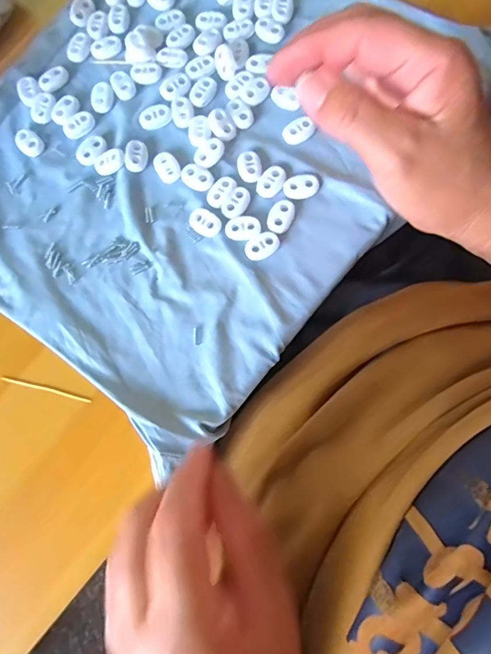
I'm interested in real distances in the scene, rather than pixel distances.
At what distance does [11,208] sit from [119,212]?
0.077 metres

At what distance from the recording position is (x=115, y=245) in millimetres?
292

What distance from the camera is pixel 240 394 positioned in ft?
0.875

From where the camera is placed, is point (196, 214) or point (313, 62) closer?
point (313, 62)

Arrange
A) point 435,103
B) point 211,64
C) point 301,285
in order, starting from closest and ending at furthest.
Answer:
point 435,103, point 301,285, point 211,64

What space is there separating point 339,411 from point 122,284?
158mm

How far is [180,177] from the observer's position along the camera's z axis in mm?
295

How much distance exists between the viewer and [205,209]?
28.6 centimetres

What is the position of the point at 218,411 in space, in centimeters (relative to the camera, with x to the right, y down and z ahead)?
(-1.6, 5.2, 26.6)

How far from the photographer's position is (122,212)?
29.5cm

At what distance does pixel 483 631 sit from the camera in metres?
0.143

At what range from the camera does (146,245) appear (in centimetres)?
28.7

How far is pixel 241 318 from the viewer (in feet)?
0.902

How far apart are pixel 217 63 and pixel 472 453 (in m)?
0.290

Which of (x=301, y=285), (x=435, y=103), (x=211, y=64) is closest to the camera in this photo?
(x=435, y=103)

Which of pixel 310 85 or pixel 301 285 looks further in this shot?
pixel 301 285

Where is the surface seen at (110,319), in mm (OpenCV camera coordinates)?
(-87, -5, 282)

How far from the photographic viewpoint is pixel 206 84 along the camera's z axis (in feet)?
1.001

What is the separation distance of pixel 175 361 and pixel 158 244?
78 millimetres

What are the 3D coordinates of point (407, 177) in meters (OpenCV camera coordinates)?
(0.072, -0.066, 0.194)

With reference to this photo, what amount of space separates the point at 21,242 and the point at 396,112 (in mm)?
245

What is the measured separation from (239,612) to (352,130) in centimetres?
20.2
